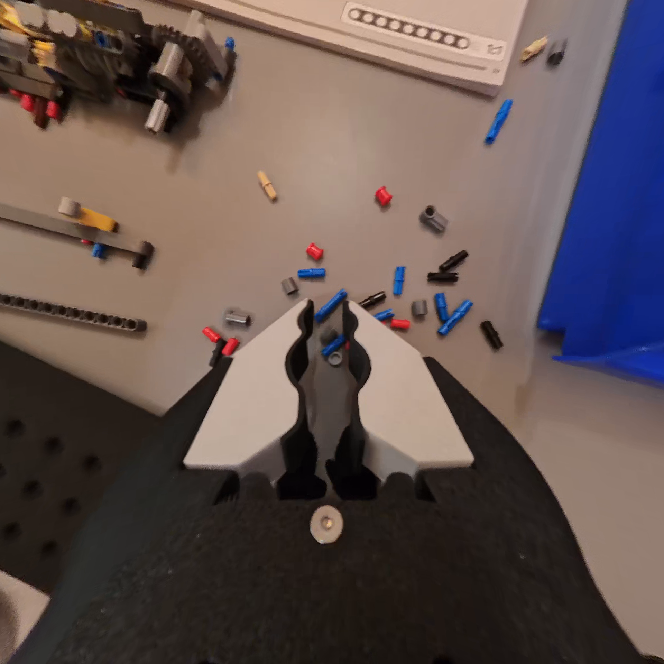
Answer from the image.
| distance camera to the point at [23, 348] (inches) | 6.4 |
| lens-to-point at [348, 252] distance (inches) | 6.4 |
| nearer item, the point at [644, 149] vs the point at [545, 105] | point at [644, 149] |
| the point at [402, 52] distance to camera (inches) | 6.3 |
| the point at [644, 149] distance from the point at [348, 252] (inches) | 5.2 |
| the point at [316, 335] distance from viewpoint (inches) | 6.4 |
